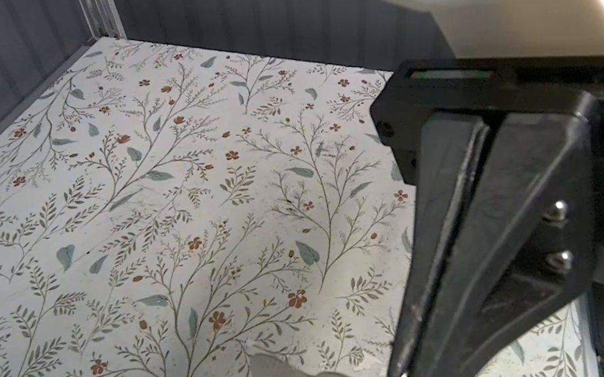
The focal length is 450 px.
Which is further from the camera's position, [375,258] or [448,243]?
[375,258]

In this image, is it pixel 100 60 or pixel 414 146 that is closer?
pixel 414 146

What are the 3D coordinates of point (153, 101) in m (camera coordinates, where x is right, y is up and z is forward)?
(-0.208, 0.113, 0.641)

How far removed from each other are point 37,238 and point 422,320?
0.486 m

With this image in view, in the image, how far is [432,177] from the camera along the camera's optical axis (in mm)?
134

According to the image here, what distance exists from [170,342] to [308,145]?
0.272 meters

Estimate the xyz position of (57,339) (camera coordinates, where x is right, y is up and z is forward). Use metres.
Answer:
(-0.222, -0.129, 0.411)

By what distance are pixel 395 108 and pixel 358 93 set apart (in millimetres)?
481

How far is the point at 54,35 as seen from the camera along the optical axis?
73.1cm

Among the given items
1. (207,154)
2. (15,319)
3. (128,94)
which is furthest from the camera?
(128,94)

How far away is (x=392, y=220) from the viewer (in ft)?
1.570

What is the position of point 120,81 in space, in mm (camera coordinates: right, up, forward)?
(-268, 147, 678)

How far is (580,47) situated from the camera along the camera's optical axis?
12.7cm

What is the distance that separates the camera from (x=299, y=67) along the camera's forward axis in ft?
2.213

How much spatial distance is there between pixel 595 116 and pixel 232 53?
642mm

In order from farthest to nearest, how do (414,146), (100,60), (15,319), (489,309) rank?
(100,60)
(15,319)
(414,146)
(489,309)

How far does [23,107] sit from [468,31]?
69.0 centimetres

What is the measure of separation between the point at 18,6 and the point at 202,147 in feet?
1.163

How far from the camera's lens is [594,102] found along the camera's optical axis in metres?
0.120

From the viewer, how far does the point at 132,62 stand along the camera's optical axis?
709mm

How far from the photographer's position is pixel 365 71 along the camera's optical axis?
0.659 metres

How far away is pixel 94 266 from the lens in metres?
0.462

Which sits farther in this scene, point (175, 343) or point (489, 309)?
point (175, 343)
